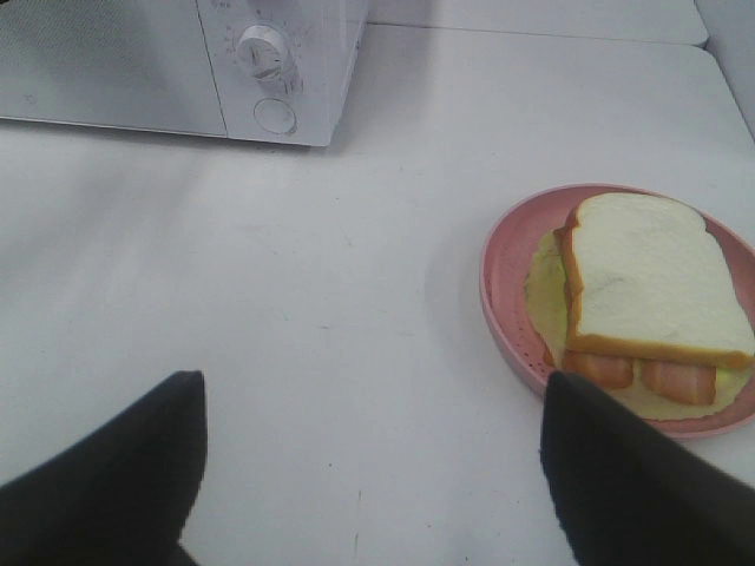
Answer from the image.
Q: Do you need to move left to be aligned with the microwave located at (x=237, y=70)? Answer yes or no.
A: yes
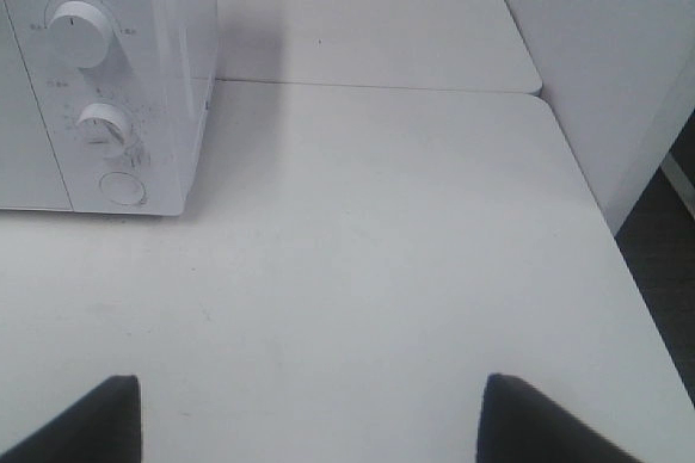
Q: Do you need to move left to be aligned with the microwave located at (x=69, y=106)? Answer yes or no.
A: yes
